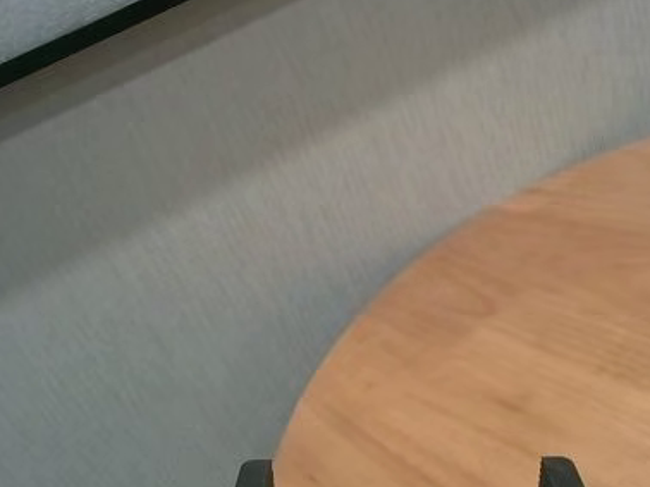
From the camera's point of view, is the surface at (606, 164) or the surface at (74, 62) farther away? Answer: The surface at (606, 164) is further away.
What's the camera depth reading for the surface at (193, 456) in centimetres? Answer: Looks like 55.4 cm.
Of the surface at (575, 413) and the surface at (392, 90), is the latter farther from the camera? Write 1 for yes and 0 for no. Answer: 1
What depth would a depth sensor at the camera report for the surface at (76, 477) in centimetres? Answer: The depth is 52.9 cm.
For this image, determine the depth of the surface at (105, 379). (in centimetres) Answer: Looks like 51.2 cm.
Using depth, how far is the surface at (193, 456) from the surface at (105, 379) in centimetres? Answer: Estimated: 10.2 cm.
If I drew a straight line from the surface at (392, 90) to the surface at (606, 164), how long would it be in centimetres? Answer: I get 19.0 cm.
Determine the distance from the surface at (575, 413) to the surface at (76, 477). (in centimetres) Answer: Roughly 39.1 cm in a straight line.
